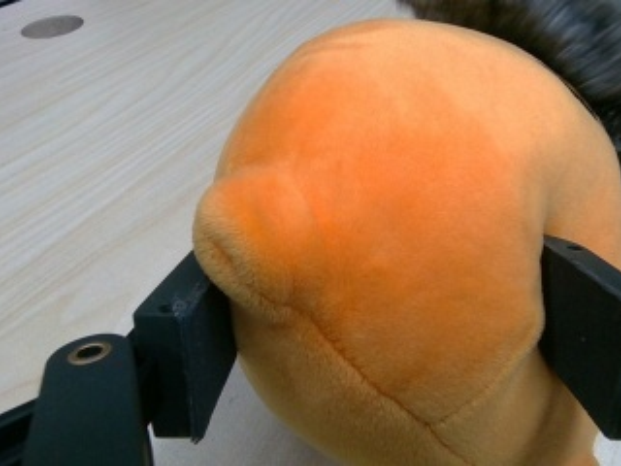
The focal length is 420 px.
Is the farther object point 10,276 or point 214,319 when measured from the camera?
point 10,276

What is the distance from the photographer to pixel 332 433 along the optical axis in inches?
2.99

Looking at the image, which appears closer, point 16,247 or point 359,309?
point 359,309

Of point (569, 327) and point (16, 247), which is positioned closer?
point (569, 327)

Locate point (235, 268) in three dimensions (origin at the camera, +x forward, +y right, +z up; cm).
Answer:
(7.0, -1.2, -0.6)

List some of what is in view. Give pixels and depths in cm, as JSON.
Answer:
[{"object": "cloth", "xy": [618, 59], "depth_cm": 13.0}, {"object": "ball", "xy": [412, 233], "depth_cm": 6.6}]

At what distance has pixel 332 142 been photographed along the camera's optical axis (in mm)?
70

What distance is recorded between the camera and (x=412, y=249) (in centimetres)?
6.6

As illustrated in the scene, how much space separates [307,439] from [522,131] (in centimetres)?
7.2

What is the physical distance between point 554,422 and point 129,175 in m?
0.227

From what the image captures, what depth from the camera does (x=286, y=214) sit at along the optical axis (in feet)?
0.221

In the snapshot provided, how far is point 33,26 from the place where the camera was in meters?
0.390

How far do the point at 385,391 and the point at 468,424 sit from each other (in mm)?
15

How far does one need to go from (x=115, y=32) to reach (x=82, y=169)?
0.189 m

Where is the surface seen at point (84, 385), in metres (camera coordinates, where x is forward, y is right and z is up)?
(0.059, -0.030, -0.021)

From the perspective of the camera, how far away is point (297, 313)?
0.071m

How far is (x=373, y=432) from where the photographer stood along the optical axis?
71 mm

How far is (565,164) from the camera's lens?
0.269ft
